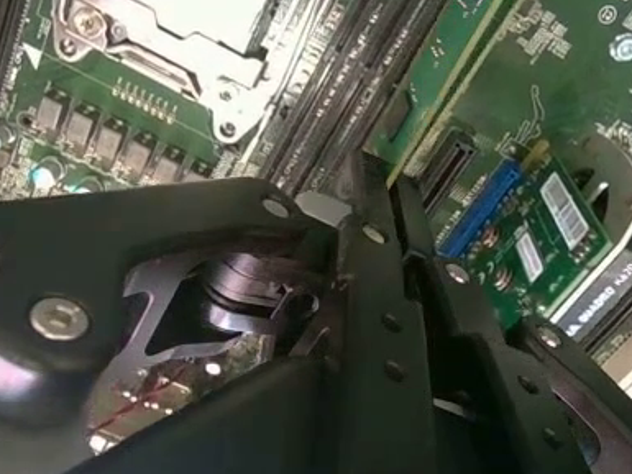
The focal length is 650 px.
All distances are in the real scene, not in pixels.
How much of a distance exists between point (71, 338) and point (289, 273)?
51 mm

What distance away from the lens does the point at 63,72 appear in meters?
0.210

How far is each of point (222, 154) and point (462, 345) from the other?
13.3 centimetres

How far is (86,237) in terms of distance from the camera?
0.088 metres

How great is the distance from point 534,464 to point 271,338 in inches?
2.11

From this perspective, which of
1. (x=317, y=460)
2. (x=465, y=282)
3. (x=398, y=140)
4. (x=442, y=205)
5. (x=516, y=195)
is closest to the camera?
(x=317, y=460)

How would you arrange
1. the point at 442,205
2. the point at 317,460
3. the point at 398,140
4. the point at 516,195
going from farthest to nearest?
1. the point at 442,205
2. the point at 516,195
3. the point at 398,140
4. the point at 317,460

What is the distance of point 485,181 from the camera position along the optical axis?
0.707ft

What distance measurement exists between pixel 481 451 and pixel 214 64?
0.147m

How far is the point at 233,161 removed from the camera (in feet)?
0.722

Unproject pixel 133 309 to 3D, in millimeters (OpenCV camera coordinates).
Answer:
(-28, 11, 99)

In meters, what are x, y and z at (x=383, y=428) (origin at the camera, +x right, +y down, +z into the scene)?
(0.008, 0.022, 0.075)

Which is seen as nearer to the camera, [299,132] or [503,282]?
[503,282]

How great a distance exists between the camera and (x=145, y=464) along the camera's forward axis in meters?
0.067

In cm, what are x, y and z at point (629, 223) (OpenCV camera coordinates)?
(7.1, -0.3, 14.4)

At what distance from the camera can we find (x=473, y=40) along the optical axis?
154mm

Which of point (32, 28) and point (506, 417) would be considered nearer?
point (506, 417)

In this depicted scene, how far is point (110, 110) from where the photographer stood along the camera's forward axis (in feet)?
0.707

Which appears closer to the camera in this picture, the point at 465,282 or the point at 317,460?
the point at 317,460

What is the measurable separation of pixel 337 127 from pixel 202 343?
0.117m

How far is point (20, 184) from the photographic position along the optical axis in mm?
233

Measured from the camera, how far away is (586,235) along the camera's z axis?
6.00 inches

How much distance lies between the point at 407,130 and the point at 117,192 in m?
0.090
